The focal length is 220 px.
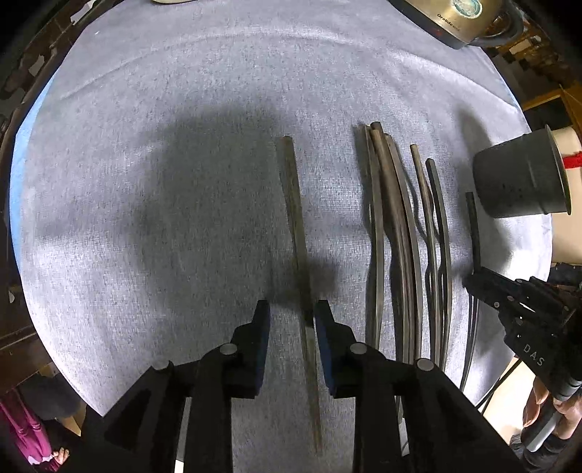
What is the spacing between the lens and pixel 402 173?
123 millimetres

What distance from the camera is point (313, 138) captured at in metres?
0.12

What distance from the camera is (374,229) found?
124 millimetres

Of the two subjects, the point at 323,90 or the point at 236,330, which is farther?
the point at 323,90

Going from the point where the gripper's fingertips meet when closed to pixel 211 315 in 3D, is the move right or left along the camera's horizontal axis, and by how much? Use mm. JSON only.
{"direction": "left", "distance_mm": 42}

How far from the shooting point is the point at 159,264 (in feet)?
0.35

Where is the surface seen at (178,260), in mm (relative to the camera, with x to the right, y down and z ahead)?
(-60, 6, 109)

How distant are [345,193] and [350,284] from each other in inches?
2.04

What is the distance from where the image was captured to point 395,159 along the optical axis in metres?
0.12

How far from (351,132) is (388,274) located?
0.299ft

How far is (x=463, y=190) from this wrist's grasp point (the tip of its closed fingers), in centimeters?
16.6

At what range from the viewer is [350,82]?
0.400 feet

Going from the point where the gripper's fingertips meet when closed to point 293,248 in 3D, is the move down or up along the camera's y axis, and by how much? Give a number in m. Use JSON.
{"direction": "up", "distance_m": 0.035}

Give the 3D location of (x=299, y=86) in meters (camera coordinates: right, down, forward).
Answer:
(0.006, -0.106, 0.117)

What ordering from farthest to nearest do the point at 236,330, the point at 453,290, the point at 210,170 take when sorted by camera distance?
the point at 453,290
the point at 210,170
the point at 236,330

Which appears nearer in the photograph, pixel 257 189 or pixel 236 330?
pixel 236 330

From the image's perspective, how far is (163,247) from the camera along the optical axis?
0.11m

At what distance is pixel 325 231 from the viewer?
12.1 centimetres

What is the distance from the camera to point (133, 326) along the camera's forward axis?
10.5cm

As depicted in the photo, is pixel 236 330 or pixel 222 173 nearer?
pixel 236 330

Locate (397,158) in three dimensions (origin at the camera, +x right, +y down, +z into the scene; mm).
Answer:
(69, -58, 123)

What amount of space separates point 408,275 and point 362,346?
0.07m

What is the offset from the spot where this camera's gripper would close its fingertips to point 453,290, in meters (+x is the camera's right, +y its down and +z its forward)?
(0.124, -0.004, 0.004)

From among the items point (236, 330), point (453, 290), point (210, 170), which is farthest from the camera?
point (453, 290)

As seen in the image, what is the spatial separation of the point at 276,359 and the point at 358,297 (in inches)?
2.38

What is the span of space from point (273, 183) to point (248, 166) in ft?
0.06

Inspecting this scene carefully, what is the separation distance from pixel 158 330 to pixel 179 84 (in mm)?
156
